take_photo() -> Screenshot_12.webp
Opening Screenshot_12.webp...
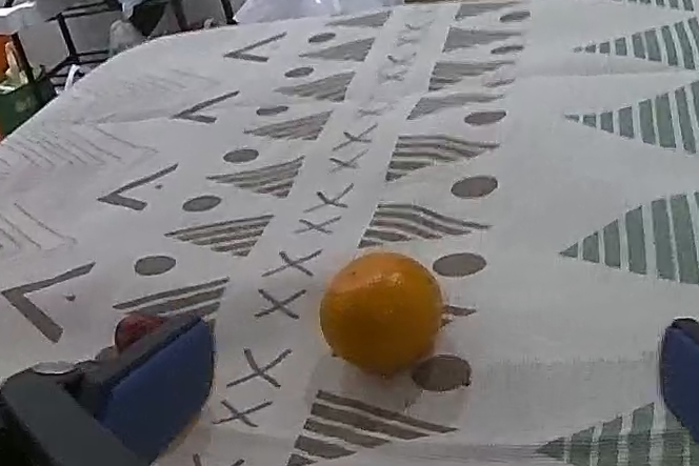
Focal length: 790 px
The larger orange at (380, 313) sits 9 in from the camera.
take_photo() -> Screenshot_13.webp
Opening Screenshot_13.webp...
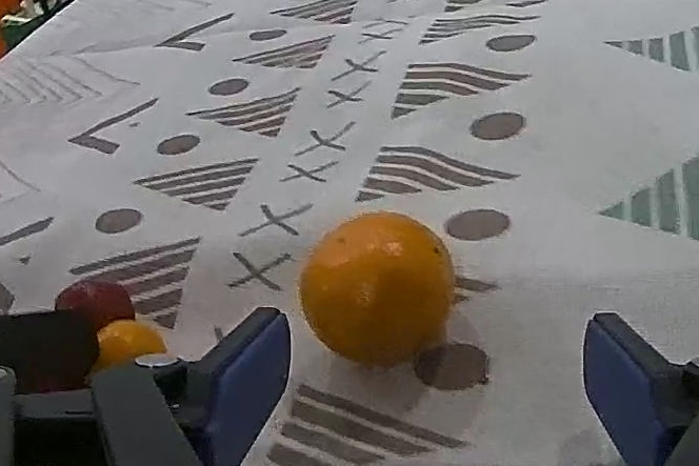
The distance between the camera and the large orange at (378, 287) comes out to 7 in.
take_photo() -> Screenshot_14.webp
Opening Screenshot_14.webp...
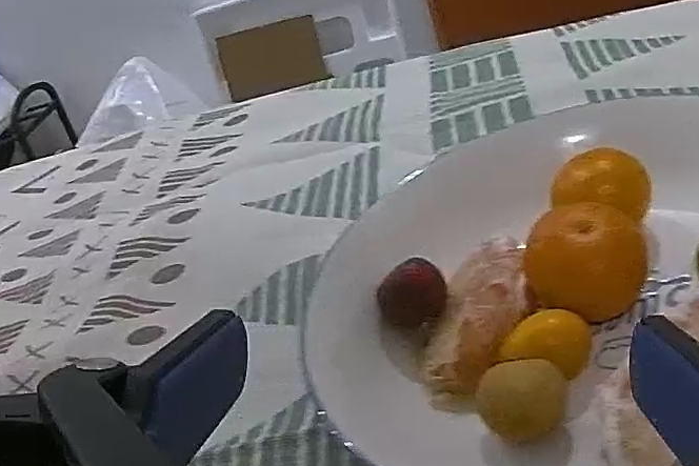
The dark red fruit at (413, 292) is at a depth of 10 in.
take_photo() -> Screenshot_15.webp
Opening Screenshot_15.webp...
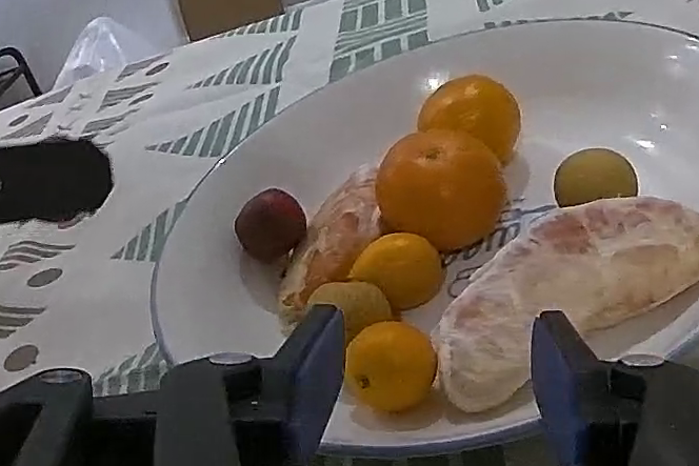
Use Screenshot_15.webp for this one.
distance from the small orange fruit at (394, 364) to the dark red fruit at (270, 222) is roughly 3 in
